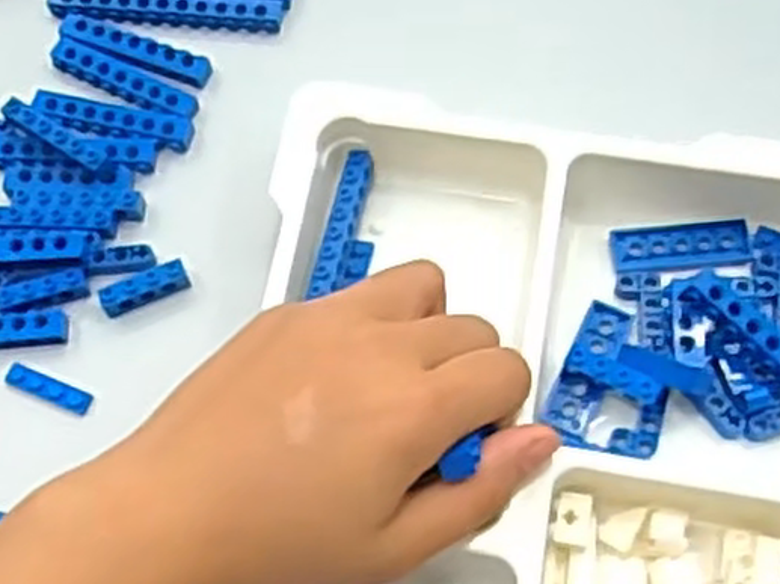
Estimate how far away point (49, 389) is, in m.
0.371
